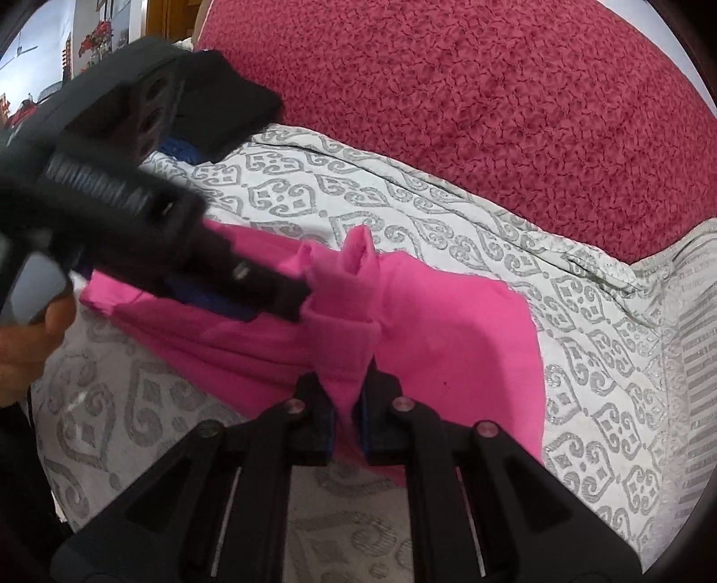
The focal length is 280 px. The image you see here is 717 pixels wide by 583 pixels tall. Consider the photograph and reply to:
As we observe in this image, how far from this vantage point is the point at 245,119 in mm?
401

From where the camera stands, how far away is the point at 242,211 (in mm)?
307

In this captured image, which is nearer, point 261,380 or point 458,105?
point 261,380

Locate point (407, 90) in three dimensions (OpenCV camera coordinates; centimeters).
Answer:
(9.1, -29.8, 33.7)

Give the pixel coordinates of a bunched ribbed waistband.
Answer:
[345, 323]

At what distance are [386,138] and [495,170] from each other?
0.596ft

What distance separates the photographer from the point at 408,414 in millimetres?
72

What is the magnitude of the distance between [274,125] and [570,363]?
0.600 metres

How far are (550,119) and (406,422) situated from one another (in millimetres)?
413

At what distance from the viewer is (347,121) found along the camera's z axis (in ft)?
1.368

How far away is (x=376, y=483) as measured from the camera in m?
0.122

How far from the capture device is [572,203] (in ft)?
0.950

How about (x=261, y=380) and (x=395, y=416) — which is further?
(x=261, y=380)

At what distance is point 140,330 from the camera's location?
0.155 m

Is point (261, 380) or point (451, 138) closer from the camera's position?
point (261, 380)

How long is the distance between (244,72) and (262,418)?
66.6cm

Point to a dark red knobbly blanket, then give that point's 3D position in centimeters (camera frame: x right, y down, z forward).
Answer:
(493, 99), at (20.2, -25.8, 27.7)

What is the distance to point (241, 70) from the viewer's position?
0.445 metres

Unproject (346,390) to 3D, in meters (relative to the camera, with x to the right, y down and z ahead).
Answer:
(-0.001, 0.034, 0.086)
